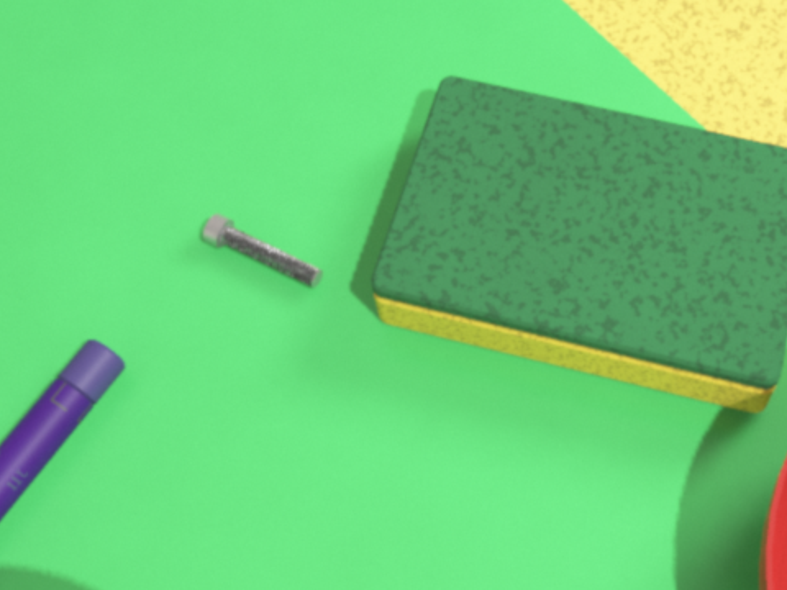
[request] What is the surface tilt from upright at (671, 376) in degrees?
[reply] 1
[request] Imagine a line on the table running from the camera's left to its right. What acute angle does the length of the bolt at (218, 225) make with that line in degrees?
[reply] 30
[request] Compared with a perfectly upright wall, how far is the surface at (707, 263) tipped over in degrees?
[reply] 90
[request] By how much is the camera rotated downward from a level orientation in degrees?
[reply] 64
